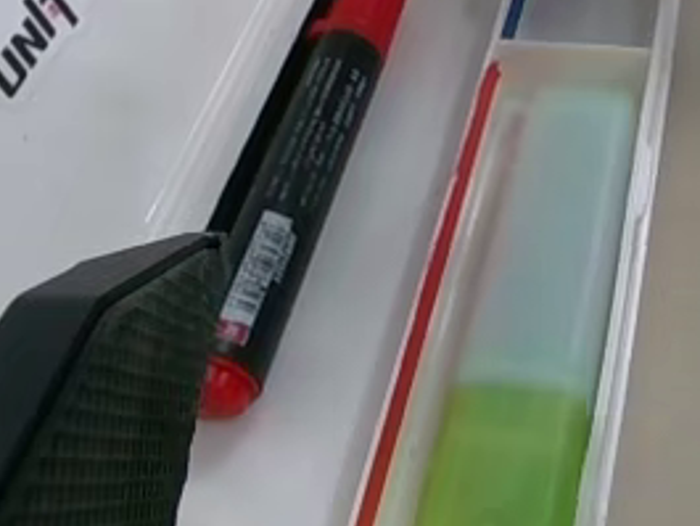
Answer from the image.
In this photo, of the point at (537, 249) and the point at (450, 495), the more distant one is the point at (537, 249).
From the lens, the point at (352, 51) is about 0.239 metres away.
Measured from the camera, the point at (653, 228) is 0.216 metres away.
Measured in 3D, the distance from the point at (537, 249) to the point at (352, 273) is 0.039 metres.
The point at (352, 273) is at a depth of 0.221 metres.
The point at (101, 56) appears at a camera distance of 0.213 metres.
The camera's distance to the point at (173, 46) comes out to 0.227 metres.
